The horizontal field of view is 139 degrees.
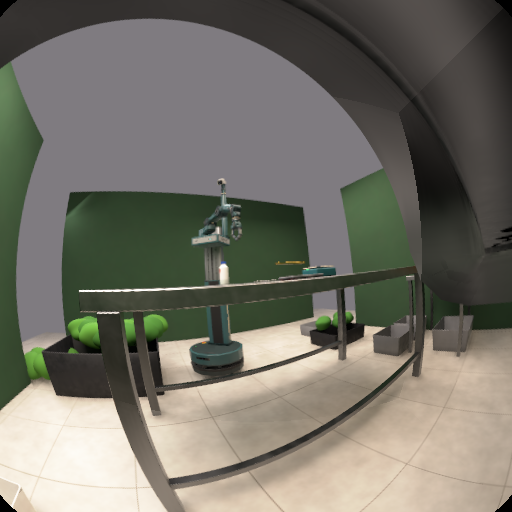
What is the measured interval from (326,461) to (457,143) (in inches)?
44.04

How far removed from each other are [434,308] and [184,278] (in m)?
3.568

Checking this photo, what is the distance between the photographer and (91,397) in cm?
99.0

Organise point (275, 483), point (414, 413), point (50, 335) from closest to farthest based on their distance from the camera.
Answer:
point (275, 483), point (414, 413), point (50, 335)

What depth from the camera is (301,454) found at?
66.1 centimetres

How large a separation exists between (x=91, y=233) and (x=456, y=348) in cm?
468.9

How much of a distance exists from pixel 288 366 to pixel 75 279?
3135 millimetres

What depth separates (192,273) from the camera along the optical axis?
3.229 metres

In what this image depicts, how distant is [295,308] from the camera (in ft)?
13.243

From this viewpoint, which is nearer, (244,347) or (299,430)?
(299,430)

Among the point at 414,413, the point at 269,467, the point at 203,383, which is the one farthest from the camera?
the point at 203,383

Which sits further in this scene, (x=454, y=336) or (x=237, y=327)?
(x=237, y=327)

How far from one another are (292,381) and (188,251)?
8.134 feet

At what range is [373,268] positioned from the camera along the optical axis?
2789mm

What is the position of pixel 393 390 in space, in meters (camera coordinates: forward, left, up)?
(1.019, -0.939, -0.919)

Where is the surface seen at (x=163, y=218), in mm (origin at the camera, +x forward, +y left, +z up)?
(3123, 1480, 600)

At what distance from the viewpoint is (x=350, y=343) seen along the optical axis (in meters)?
2.207

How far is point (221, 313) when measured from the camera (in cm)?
197.5

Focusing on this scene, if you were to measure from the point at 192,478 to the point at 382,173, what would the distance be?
354.9 centimetres

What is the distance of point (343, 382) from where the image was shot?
1.332m

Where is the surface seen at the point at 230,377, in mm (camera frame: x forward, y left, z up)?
(1272, 174, -830)

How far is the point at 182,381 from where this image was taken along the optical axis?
5.095 ft

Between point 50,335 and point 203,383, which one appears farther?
point 50,335
